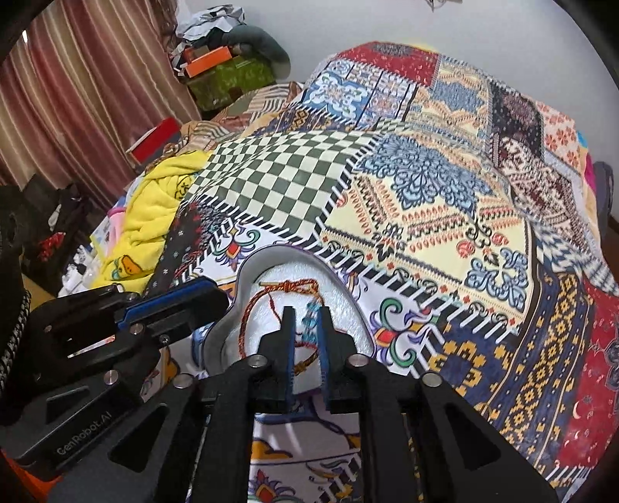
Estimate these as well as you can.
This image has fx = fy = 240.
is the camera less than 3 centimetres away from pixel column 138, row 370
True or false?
false

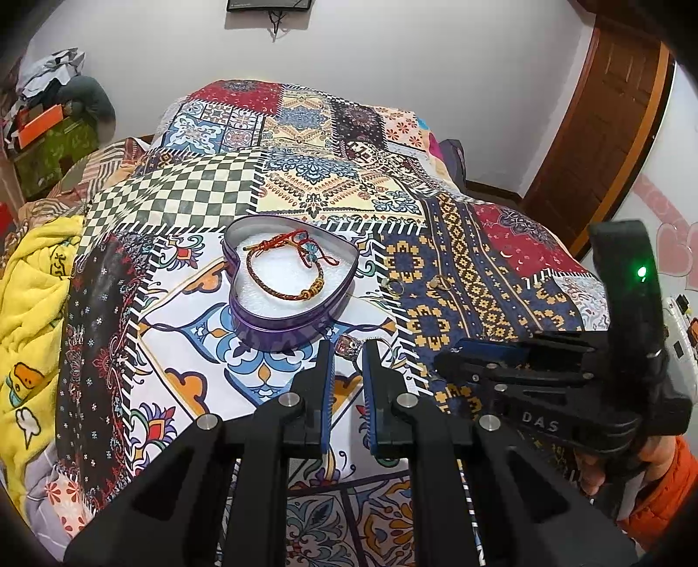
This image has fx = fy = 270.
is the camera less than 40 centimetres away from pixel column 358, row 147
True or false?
false

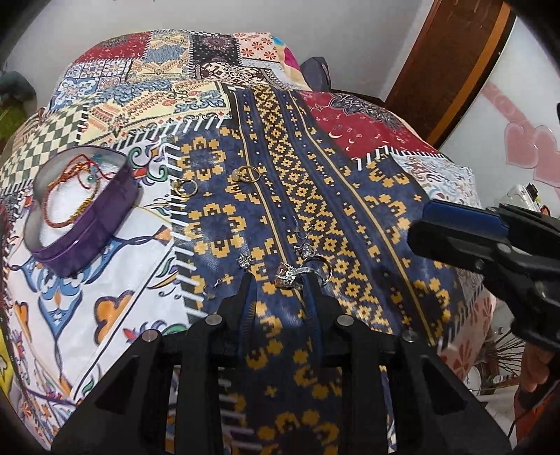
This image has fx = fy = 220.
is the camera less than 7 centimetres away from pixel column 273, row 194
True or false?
false

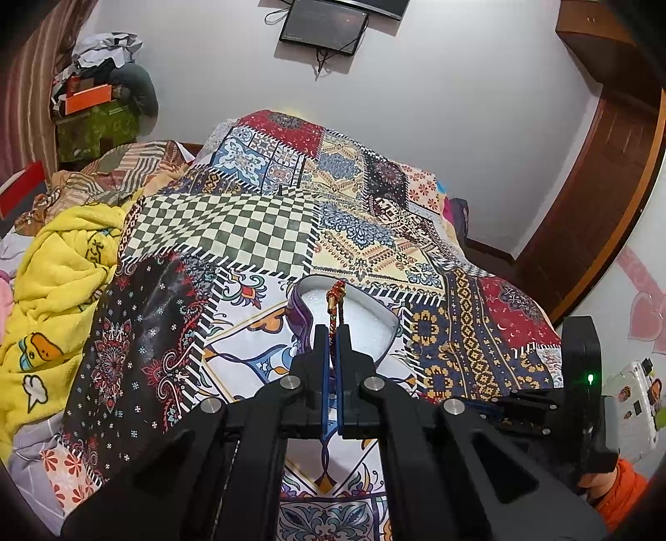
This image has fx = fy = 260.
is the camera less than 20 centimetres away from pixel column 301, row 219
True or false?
false

